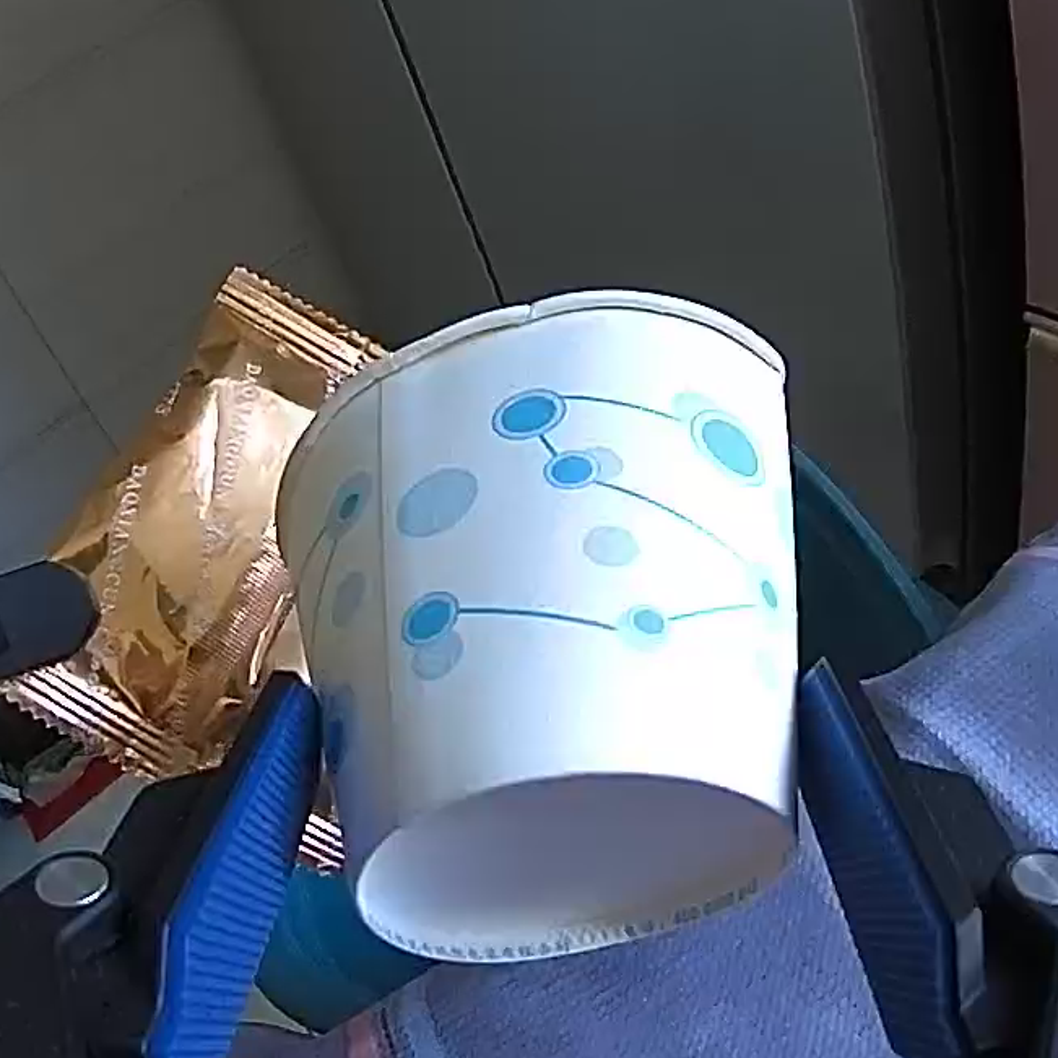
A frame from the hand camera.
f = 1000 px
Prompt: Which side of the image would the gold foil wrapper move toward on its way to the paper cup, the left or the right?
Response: Right.

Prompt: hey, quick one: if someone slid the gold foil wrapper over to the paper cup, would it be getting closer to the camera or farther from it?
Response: Closer.

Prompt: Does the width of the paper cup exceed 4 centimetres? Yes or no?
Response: Yes.

